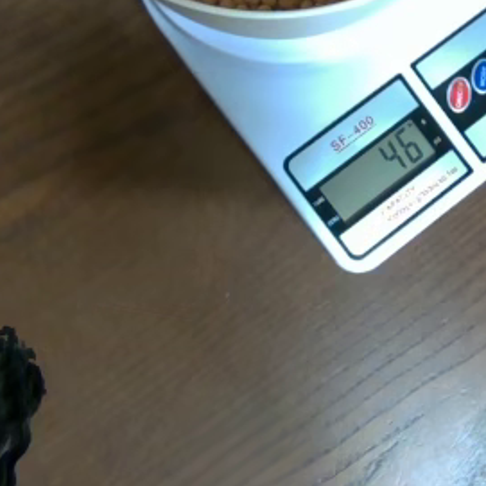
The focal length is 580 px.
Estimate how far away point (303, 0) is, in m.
0.24
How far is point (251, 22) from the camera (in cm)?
18.6
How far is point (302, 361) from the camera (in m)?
0.26
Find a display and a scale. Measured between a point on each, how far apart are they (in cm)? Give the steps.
Display: pixel (400, 151), depth ≈ 25.9 cm
Scale: pixel (400, 103), depth ≈ 26.0 cm
Offset in the image plane ≈ 2.2 cm
Depth offset = 26.0 - 25.9 = 0.1 cm
Total distance = √(offset in the image plane² + depth offset²) = √(2.2² + 0.1²) = 2.2 cm
